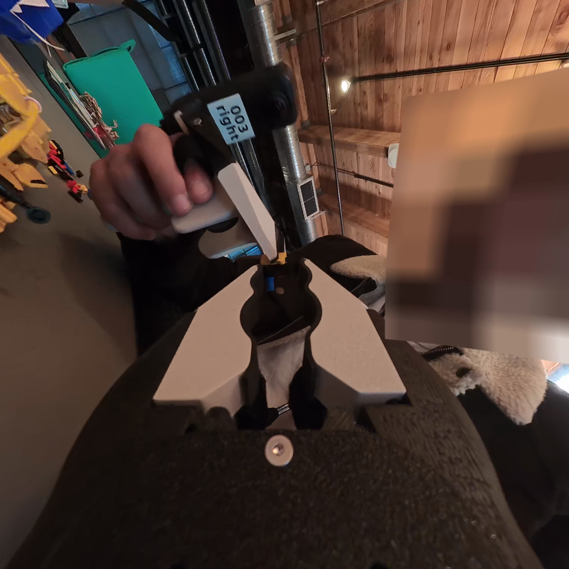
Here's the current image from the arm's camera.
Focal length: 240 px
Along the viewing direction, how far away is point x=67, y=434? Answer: 114 mm
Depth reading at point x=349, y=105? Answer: 3261 mm
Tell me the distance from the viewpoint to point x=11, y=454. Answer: 90 mm
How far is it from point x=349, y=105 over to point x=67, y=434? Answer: 4148 mm
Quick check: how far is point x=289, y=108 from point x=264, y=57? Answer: 3817 mm
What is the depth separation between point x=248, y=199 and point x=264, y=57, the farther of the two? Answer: 2807 mm
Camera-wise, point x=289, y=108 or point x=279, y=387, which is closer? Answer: Point x=289, y=108
